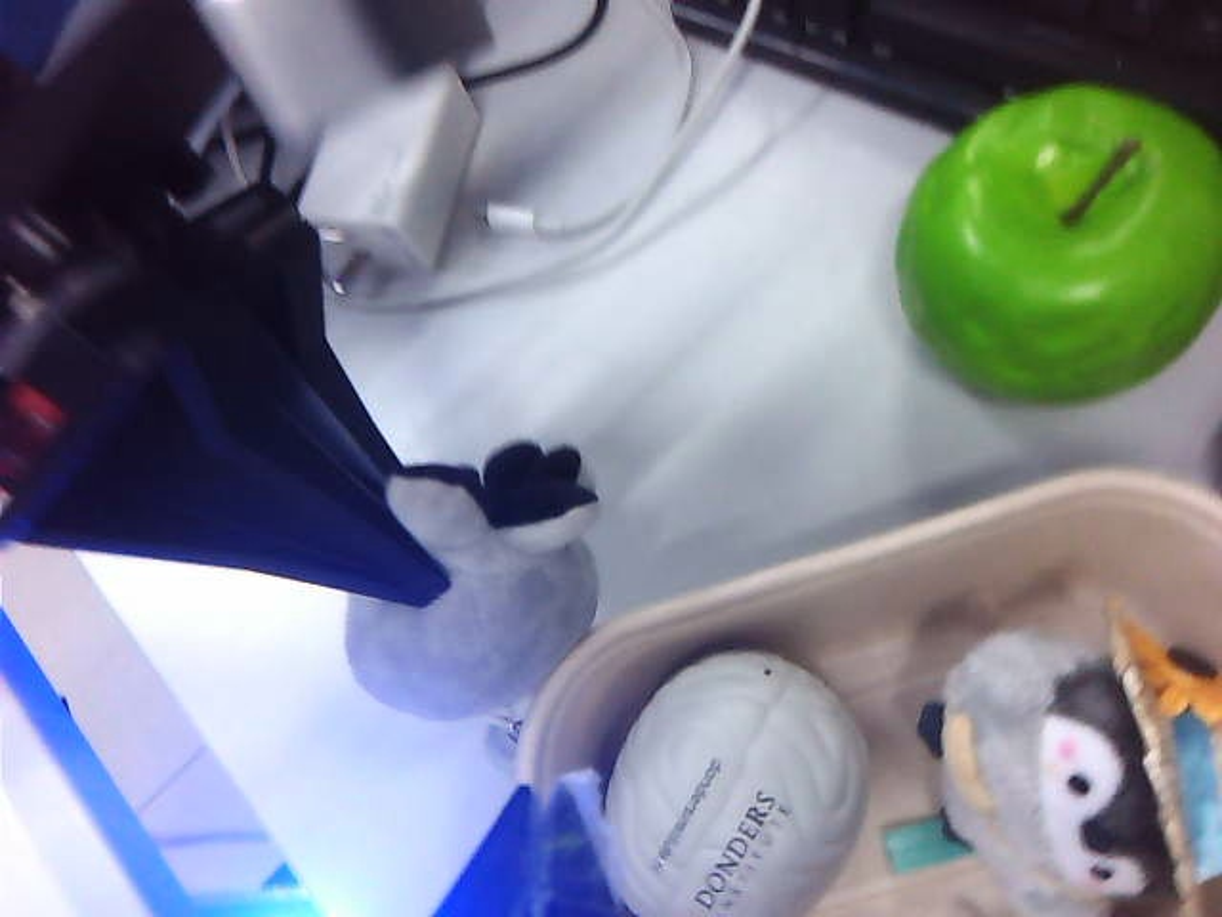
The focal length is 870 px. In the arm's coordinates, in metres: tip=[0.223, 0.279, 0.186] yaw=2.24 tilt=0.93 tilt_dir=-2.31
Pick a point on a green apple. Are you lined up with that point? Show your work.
Green apple: at (1058, 258)
Spot straight below the gripper: (693, 792)
Offset right in the image ≈ 0.090 m
Offset up in the image ≈ 0.119 m
Image right, in the arm's axes = (cos(yaw), sin(yaw)) = (cos(2.24), sin(2.24)) = (-0.620, 0.784)
Image up, in the arm's axes = (-sin(yaw), cos(yaw)) = (-0.784, -0.620)
Move = offset right × image right + offset up × image up = 0.090 × (-0.620, 0.784) + 0.119 × (-0.784, -0.620) = (-0.149, -0.003) m
Target = tip + move = (0.223, 0.279) + (-0.149, -0.003) = (0.074, 0.276) m
Distance to move = √((-0.149)² + (-0.003)²) = 0.149 m
Lined up (within 0.02 m)? 0.149 ≥ 0.02, so no
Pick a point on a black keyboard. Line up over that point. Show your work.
Black keyboard: at (936, 58)
Spot straight below the gripper: (693, 792)
Offset right in the image ≈ 0.077 m
Offset up in the image ≈ 0.220 m
Image right, in the arm's axes = (cos(yaw), sin(yaw)) = (cos(2.24), sin(2.24)) = (-0.620, 0.784)
Image up, in the arm's axes = (-sin(yaw), cos(yaw)) = (-0.784, -0.620)
Move = offset right × image right + offset up × image up = 0.077 × (-0.620, 0.784) + 0.220 × (-0.784, -0.620) = (-0.220, -0.076) m
Target = tip + move = (0.223, 0.279) + (-0.220, -0.076) = (0.003, 0.203) m
Distance to move = √((-0.220)² + (-0.076)²) = 0.233 m
Lined up before moving (within 0.02 m)? 0.233 ≥ 0.02, so no
